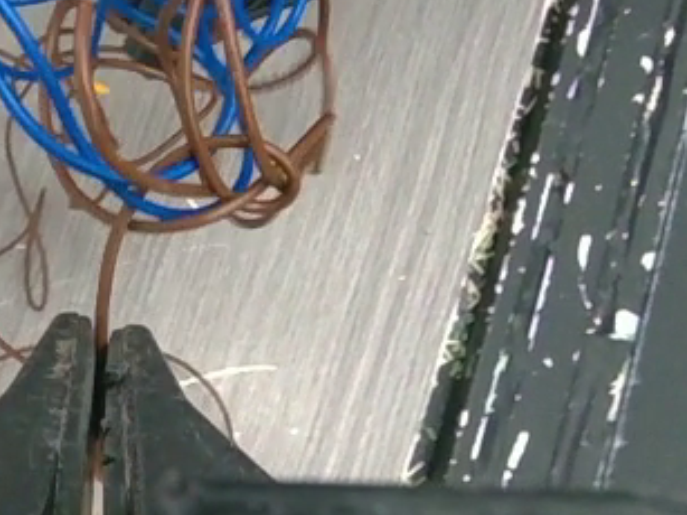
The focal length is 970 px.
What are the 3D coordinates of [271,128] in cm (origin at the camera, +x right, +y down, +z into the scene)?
(-3.1, -5.3, 40.5)

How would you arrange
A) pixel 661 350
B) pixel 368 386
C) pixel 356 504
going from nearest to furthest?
1. pixel 356 504
2. pixel 368 386
3. pixel 661 350

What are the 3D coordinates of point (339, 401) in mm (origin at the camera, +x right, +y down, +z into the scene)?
(-4, 57, 399)

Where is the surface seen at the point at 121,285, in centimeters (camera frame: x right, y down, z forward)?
(-8.9, 1.1, 38.2)

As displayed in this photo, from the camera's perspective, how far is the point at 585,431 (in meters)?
0.421

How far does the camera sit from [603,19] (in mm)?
455

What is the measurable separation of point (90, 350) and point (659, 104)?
14.80 inches

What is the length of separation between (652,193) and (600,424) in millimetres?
99

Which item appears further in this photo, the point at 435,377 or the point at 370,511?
the point at 435,377

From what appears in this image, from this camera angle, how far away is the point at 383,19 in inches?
16.87

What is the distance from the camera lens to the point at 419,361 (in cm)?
41.0

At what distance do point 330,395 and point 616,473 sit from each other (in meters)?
0.117

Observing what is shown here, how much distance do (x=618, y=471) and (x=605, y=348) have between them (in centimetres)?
4.9

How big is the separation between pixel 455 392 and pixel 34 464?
33.7 centimetres

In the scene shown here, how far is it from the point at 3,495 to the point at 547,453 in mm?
360

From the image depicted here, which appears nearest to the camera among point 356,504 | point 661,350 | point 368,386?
point 356,504

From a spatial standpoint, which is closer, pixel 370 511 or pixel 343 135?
pixel 370 511

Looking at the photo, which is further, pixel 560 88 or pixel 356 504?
pixel 560 88

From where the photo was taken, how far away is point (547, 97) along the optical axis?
442 millimetres

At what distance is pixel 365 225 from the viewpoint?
412 millimetres

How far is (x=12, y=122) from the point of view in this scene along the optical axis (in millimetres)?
374

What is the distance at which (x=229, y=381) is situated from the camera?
15.28 inches

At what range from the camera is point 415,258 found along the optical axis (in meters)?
0.416
